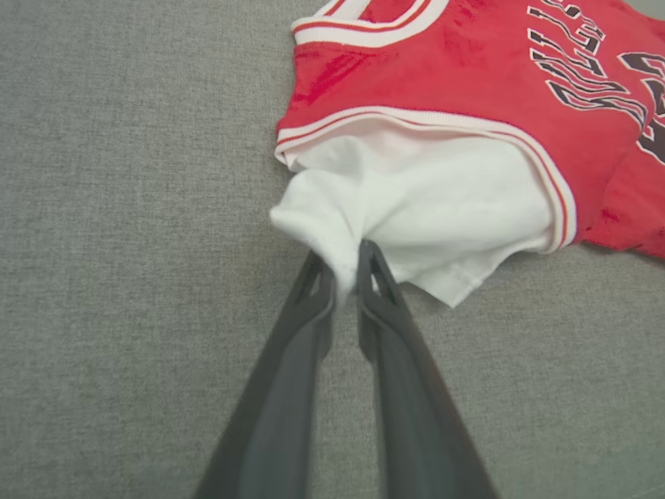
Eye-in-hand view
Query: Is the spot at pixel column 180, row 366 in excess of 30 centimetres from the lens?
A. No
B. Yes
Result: A. No
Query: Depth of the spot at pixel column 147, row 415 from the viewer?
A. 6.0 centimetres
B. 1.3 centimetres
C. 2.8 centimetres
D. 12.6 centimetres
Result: D. 12.6 centimetres
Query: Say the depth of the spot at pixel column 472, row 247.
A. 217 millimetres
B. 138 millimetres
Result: B. 138 millimetres
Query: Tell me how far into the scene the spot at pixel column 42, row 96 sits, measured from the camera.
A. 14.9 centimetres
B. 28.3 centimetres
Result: A. 14.9 centimetres
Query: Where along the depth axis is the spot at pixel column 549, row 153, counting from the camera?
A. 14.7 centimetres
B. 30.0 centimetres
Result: A. 14.7 centimetres
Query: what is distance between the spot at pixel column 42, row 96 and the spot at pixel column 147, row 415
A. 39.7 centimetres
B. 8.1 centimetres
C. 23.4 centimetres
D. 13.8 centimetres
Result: D. 13.8 centimetres
